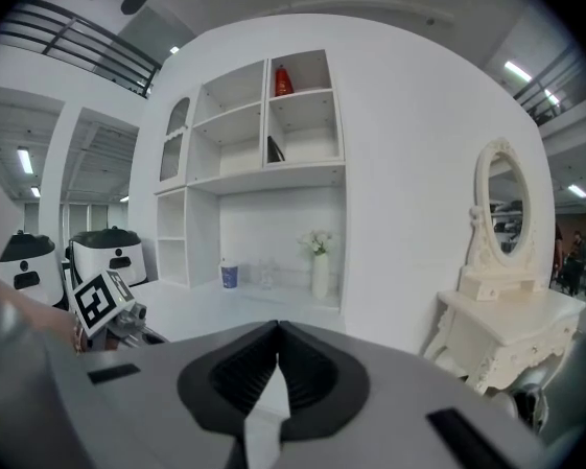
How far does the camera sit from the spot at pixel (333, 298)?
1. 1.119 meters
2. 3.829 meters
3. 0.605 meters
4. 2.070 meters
3.
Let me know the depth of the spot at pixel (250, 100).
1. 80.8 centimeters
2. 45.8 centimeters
1.
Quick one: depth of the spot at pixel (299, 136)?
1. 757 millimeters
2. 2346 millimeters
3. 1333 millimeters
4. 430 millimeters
1.
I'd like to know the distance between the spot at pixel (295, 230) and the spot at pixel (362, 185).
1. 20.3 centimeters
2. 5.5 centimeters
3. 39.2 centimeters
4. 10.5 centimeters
3.
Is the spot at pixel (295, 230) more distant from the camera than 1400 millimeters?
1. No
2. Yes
1.
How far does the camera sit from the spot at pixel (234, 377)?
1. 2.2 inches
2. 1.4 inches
1.
